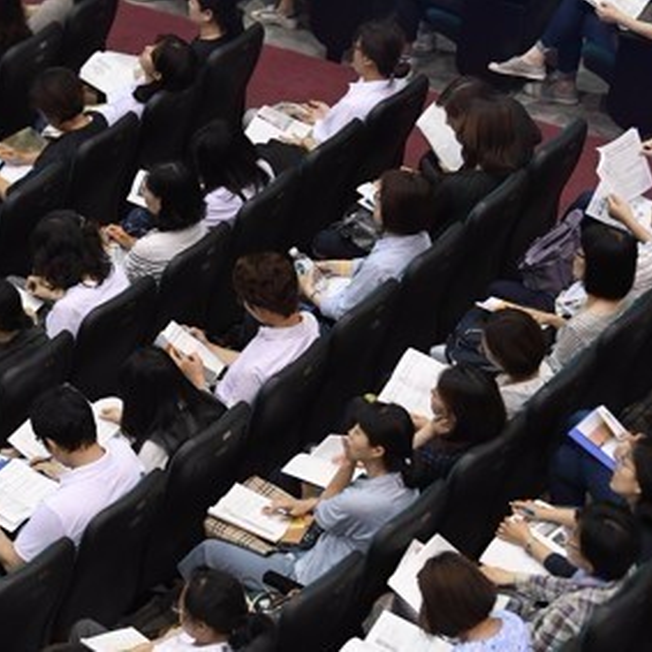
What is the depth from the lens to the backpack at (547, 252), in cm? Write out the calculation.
Opposite edges: (569, 212), (553, 296)
Physical span parallel to the image plane ~ 35.2 cm
Apparent span = sqrt((569 - 553)**2 + (296 - 212)**2) = 86 px
Focal length ~ 4260 px
Depth = focal length * physical span / apparent span = 4260 * 35.2 / 86 = 1743.6 cm
